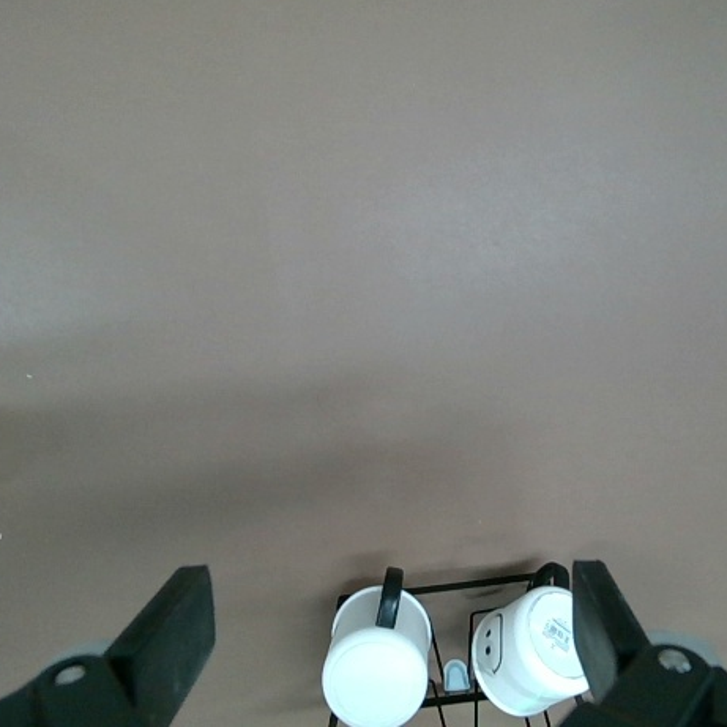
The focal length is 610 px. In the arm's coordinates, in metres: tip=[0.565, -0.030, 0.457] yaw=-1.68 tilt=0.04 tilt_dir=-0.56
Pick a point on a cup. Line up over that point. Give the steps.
Cup: pixel (376, 663)
Where the gripper would land: (412, 373)
Error right in the picture ≈ -0.032 m
Error up in the picture ≈ -0.215 m
Picture right, in the arm's axes = (cos(yaw), sin(yaw)) = (cos(-1.68), sin(-1.68)) = (-0.109, -0.994)
Picture up, in the arm's axes = (-sin(yaw), cos(yaw)) = (0.994, -0.109)
Move = error right × picture right + error up × picture up = -0.032 × (-0.109, -0.994) + (-0.215) × (0.994, -0.109) = (-0.210, 0.055) m
Goal = tip + move = (0.565, -0.030) + (-0.210, 0.055) = (0.355, 0.025) m
Distance to move = √((-0.210)² + 0.055²) = 0.217 m
Lined up to begin with (within 0.02 m)? 0.217 ≥ 0.02, so no
